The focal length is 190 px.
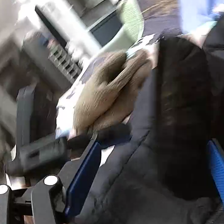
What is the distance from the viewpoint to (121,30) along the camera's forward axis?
1559mm

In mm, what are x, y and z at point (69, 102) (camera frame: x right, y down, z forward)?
(-230, -48, 980)

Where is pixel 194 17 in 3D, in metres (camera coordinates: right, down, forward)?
(0.437, -0.521, 0.853)

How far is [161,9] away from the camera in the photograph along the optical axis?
1.136m

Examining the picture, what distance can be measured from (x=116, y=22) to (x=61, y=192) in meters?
3.007

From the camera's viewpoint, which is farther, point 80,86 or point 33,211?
point 80,86

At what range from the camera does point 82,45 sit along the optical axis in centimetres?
292.3

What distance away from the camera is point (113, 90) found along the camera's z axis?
50.7cm

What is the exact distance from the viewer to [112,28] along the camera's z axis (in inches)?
108.93

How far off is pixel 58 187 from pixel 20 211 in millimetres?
26

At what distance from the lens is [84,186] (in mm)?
88

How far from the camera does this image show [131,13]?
136.3 centimetres

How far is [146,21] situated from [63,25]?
2034mm

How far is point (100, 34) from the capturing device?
2.847 metres

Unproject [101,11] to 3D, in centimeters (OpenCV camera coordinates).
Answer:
(-25.6, -174.7, 297.0)

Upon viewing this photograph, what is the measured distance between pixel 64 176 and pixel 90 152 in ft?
0.077

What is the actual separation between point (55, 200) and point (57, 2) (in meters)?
3.200

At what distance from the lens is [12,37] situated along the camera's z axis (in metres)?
2.991

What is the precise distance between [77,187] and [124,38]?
1.624 metres
